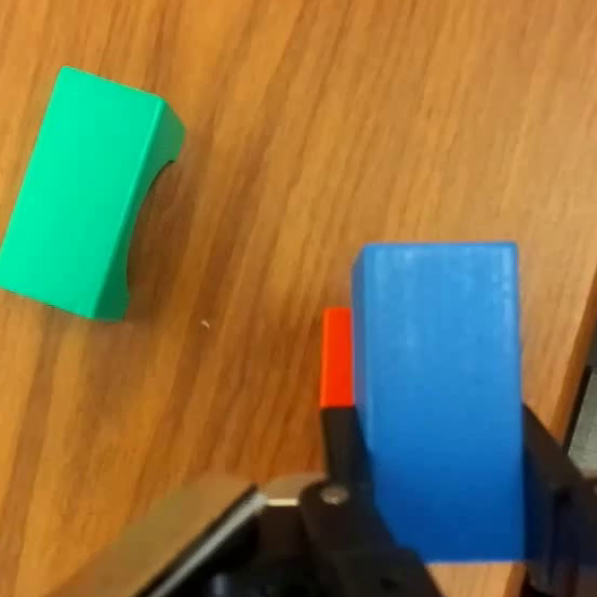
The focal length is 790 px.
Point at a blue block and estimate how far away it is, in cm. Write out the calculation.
Location: (441, 392)
Edges: (434, 244), (443, 563)
Apparent size = sqrt((443 - 434)^2 + (563 - 244)^2) = 319 px
Physical size ≈ 6.2 cm
Distance from the camera = focal length * physical size / apparent size = 790 * 6.2 / 319 = 15.4 cm
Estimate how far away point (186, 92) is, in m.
0.234
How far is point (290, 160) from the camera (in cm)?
23.2
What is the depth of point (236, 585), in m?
0.116
